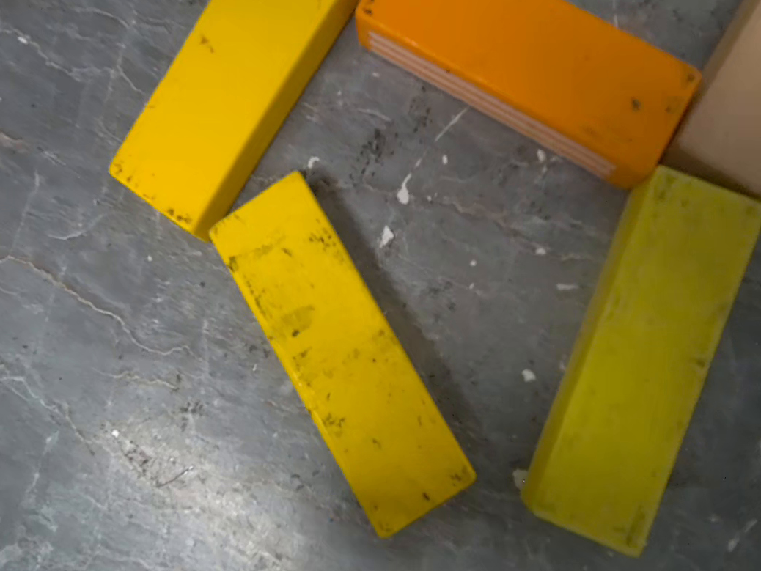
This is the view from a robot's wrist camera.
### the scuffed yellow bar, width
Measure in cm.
2.9

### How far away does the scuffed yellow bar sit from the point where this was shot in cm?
13.1

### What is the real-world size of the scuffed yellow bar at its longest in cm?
9.0

